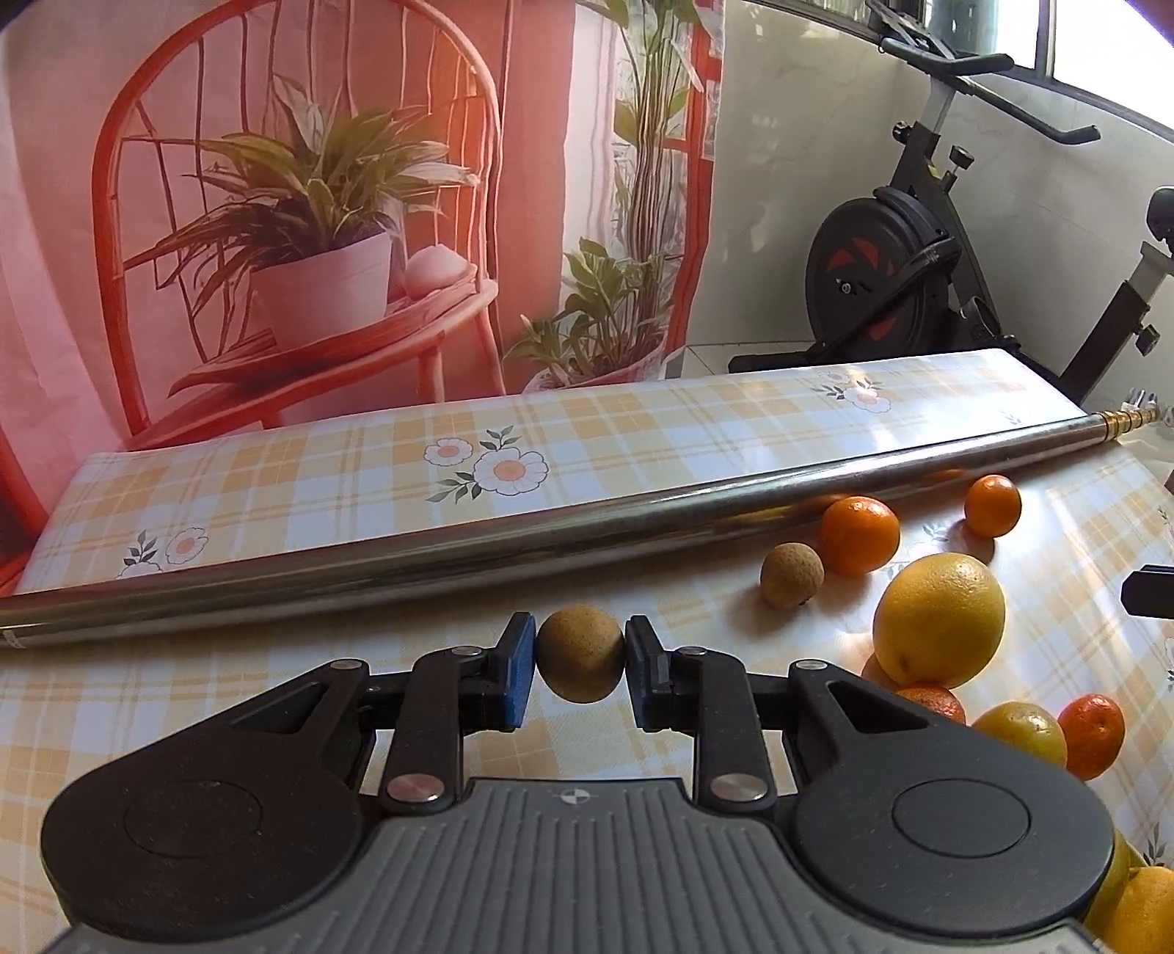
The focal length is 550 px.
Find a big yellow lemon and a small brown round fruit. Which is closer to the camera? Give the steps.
Big yellow lemon: at (938, 621), depth: about 16.3 cm
Small brown round fruit: at (580, 652), depth: about 13.5 cm
Compare the depths: 13.5 < 16.3
Answer: small brown round fruit
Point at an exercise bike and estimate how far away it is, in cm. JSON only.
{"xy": [902, 271], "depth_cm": 95.1}
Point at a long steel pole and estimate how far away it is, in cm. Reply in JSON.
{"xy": [513, 543], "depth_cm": 21.4}
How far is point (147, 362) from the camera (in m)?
0.331
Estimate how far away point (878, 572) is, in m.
0.238
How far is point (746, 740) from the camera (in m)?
0.072
